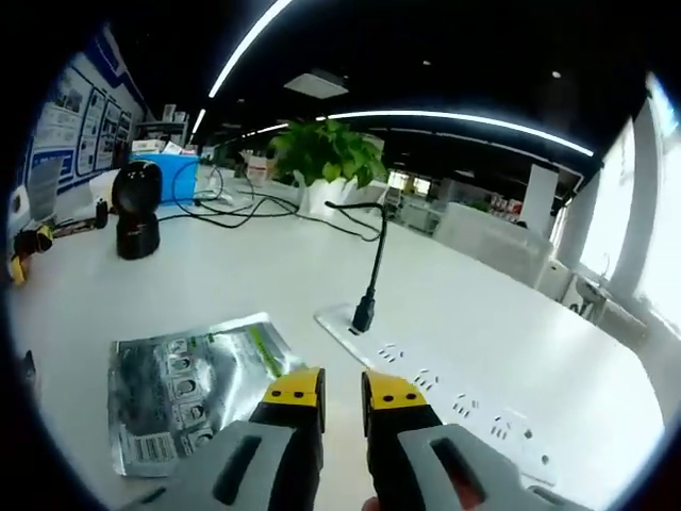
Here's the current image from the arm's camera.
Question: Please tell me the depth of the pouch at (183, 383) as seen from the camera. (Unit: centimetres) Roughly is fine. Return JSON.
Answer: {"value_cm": 10}

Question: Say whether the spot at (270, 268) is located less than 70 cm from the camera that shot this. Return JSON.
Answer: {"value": true}

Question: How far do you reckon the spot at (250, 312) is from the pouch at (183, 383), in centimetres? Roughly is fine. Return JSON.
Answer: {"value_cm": 11}

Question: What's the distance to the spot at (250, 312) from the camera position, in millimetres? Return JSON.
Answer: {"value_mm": 203}

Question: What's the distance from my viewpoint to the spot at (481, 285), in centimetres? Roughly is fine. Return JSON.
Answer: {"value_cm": 43}

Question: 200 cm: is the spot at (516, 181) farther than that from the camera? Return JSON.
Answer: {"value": true}

